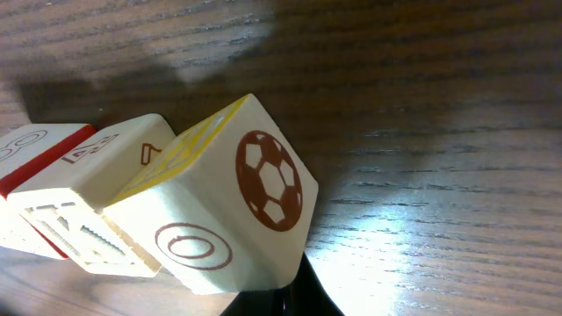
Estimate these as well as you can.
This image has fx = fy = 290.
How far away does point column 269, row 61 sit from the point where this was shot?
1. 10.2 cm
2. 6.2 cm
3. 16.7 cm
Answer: 2. 6.2 cm
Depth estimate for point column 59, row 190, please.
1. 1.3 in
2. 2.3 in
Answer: 2. 2.3 in
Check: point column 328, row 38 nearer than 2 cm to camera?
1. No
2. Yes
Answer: 1. No
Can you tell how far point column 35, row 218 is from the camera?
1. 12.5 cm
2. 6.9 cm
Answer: 2. 6.9 cm
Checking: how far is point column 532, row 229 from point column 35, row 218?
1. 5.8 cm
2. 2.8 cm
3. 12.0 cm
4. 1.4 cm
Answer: 3. 12.0 cm
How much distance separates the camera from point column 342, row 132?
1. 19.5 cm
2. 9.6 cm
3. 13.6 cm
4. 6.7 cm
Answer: 4. 6.7 cm
